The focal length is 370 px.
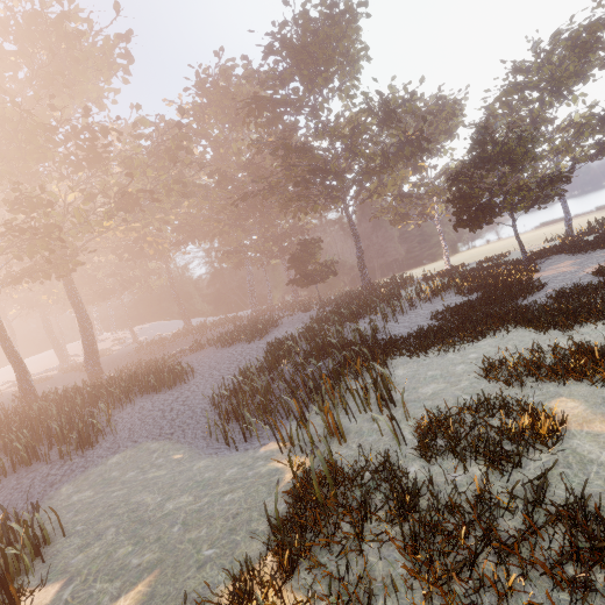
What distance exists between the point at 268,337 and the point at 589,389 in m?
25.8

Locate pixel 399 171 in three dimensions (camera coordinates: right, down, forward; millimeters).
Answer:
(10518, -14187, 39293)

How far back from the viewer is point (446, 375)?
1089cm

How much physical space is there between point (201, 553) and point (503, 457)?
5.43 metres

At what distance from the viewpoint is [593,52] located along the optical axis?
3121cm

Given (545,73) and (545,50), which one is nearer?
(545,50)

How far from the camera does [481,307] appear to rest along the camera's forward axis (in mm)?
15610

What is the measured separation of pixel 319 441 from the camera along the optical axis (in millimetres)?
9476

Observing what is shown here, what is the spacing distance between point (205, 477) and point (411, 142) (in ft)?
101

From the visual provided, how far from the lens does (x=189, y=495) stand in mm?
9363

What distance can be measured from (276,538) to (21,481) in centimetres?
1305

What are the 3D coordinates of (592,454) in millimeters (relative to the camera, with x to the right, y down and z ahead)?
(4551, 2365, 5803)

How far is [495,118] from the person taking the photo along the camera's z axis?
123ft

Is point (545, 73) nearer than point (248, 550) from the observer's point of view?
No

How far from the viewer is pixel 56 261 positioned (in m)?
32.9

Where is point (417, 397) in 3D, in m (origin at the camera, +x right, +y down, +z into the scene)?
(3.11, 2.54, 10.09)

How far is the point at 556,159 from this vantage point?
3663 centimetres

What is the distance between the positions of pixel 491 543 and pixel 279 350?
18.0m

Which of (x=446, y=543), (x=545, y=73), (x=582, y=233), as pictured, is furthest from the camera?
(x=545, y=73)

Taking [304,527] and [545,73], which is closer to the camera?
[304,527]

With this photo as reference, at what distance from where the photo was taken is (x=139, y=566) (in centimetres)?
712

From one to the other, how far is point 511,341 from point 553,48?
3793cm

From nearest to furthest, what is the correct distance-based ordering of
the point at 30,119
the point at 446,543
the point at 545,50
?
the point at 446,543, the point at 30,119, the point at 545,50
